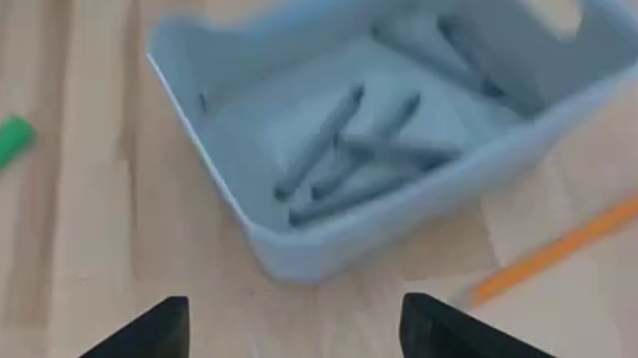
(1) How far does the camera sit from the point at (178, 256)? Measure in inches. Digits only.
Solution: 11.2
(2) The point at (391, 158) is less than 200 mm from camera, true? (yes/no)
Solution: no
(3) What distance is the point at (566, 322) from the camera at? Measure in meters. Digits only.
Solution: 0.275
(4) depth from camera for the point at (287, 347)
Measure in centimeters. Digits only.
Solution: 26.3
